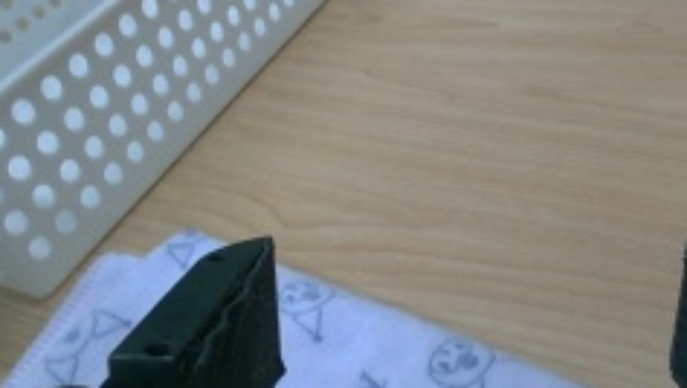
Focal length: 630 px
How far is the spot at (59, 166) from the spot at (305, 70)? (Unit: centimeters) About 13.9 centimeters
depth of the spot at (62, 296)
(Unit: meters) About 0.280 meters
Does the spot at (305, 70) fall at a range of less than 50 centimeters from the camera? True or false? True
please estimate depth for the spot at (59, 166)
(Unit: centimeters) About 27.1 centimeters
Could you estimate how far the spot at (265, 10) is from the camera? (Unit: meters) About 0.356 meters
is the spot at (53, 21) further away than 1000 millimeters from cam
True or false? False
